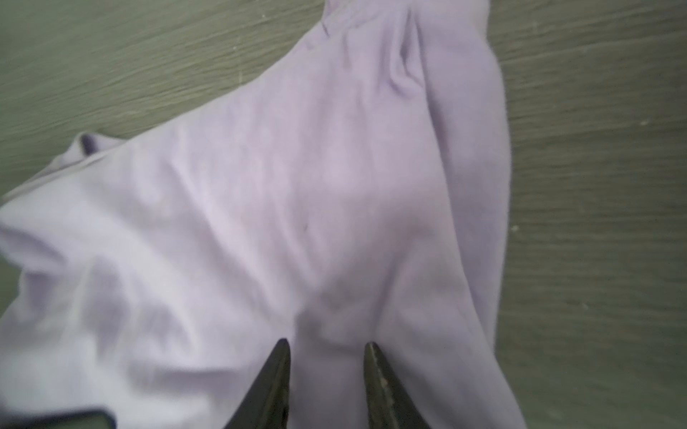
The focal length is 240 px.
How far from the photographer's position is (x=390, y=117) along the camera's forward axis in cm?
9.9

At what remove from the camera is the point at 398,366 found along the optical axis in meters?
0.096

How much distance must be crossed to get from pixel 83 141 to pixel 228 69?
125 millimetres

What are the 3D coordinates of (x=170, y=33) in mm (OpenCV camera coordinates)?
(-108, -118, 164)

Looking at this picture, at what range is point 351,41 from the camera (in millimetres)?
107

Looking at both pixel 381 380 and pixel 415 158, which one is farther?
pixel 415 158

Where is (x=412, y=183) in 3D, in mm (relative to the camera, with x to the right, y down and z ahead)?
(33, -13, 97)

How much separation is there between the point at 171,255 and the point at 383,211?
99 mm

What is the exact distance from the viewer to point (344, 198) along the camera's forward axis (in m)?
0.103

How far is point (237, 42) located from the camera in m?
0.145

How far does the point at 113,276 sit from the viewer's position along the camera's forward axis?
0.120 meters

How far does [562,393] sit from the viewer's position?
0.086m

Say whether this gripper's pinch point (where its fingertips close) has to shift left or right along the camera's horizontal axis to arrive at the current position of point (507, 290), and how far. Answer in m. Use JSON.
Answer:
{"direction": "right", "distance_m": 0.071}

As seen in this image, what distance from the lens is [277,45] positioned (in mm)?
135

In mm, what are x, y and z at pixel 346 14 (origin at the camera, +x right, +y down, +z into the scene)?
(9, -94, 118)

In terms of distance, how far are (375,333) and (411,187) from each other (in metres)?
0.058

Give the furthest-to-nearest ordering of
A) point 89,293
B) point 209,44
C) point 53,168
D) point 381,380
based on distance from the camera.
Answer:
point 53,168 > point 209,44 > point 89,293 > point 381,380

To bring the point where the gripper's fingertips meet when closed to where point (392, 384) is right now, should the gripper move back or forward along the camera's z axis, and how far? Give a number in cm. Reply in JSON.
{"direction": "back", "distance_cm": 2.1}

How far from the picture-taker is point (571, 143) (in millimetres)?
93

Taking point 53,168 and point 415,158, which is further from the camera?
point 53,168

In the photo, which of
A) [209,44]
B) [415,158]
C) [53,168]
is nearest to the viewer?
[415,158]

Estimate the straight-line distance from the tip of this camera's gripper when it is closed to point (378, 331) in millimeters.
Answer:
22

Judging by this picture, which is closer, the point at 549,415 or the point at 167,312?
the point at 549,415

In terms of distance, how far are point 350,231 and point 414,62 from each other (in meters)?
0.071

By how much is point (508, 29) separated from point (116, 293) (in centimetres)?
21.1

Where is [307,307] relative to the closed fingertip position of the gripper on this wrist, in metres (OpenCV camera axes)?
(-0.009, -0.013, 0.011)

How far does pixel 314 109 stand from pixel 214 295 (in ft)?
0.295
